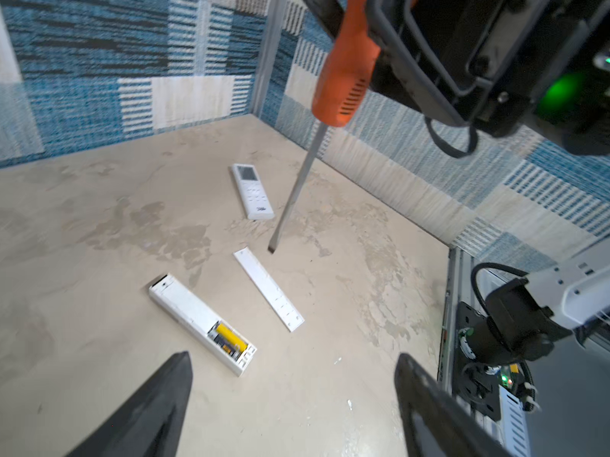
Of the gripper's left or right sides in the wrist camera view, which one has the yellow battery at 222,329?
Left.

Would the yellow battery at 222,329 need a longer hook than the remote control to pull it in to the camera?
No.

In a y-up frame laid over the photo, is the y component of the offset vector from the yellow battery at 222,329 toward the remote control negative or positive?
Positive.

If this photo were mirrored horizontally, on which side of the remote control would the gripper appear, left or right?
Left.

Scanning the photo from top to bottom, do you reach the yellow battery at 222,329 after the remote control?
Yes.

